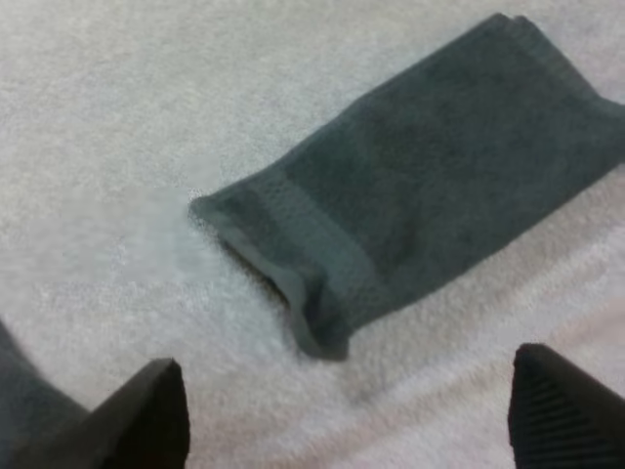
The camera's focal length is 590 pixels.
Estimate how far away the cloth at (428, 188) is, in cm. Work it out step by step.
Real span ≈ 14.1 cm
Endpoints: (364, 96), (479, 261)
Span in pixels = √((479 − 364)² + (261 − 96)²) = 201 px
Depth = focal length × real span ÷ span in pixels = 590 × 14.1 ÷ 201 = 41.4 cm
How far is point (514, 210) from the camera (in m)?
0.395
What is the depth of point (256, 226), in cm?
38.3
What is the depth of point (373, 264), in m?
0.378
